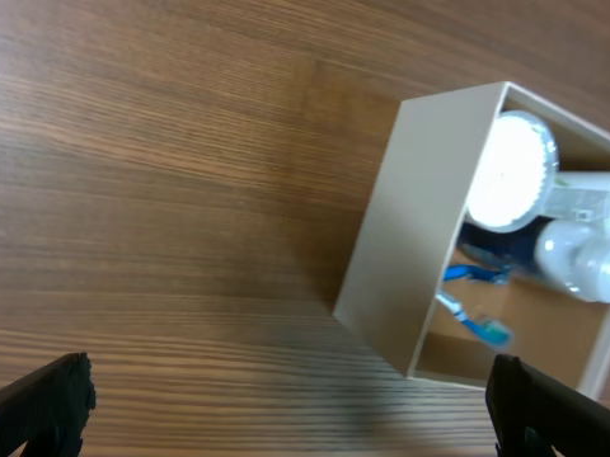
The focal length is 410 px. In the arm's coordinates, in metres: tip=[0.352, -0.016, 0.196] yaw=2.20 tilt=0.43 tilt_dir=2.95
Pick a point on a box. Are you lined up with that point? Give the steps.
Box: at (568, 330)
Where the gripper would land: (195, 228)
Offset right in the image ≈ 0.300 m
Offset up in the image ≈ -0.091 m
Image right, in the arm's axes = (cos(yaw), sin(yaw)) = (cos(2.20), sin(2.20)) = (-0.589, 0.808)
Image up, in the arm's axes = (-sin(yaw), cos(yaw)) = (-0.808, -0.589)
Move = offset right * image right + offset up * image up = 0.300 * (-0.589, 0.808) + (-0.091) * (-0.808, -0.589) = (-0.103, 0.296) m
Goal = tip + move = (0.352, -0.016) + (-0.103, 0.296) = (0.249, 0.280) m
Distance to move = sqrt((-0.103)^2 + 0.296^2) = 0.313 m
Lined up (within 0.02 m)? 0.313 >= 0.02, so no
